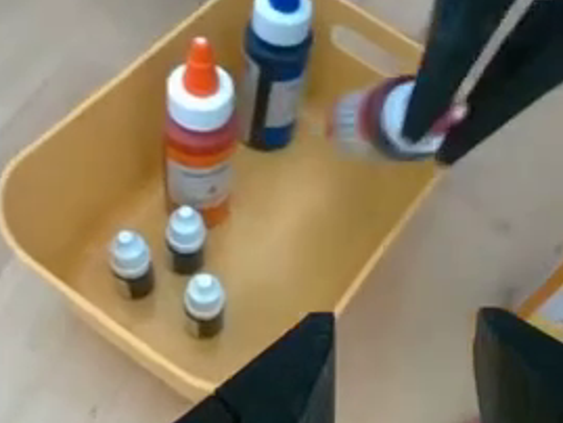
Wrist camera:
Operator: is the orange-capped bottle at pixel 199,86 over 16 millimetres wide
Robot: yep
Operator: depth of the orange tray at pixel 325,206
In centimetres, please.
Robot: 38.0 centimetres
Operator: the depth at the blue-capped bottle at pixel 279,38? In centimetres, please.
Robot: 30.8 centimetres
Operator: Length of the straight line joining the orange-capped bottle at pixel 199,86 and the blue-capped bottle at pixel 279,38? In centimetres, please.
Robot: 5.6 centimetres
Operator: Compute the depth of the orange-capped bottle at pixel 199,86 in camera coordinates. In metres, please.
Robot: 0.270 metres
